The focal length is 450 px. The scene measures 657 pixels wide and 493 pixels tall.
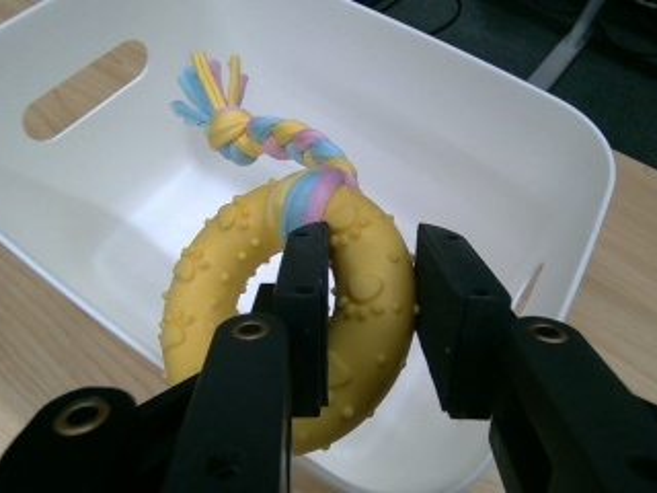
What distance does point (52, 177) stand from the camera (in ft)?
0.836

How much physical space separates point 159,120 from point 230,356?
0.277 metres

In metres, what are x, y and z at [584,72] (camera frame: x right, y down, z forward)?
(0.798, -0.541, 1.369)

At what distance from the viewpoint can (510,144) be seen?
21.9 cm

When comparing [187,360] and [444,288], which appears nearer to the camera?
[444,288]

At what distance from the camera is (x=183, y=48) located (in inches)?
11.23

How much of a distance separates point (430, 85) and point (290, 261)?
0.174m

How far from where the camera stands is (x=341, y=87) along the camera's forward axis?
26.3cm

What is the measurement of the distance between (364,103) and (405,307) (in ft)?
0.626

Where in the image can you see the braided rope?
(286,144)

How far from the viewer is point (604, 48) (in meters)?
1.432

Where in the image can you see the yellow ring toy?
[206, 286]

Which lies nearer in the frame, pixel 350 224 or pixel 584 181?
pixel 350 224

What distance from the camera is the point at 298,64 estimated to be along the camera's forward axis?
0.270 metres

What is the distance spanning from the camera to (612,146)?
1.228 meters

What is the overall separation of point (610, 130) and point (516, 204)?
50.40 inches

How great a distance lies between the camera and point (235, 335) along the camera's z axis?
0.229 ft

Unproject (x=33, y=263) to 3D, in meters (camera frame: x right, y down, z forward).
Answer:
(-0.094, 0.006, 0.143)

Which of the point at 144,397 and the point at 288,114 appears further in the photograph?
the point at 288,114
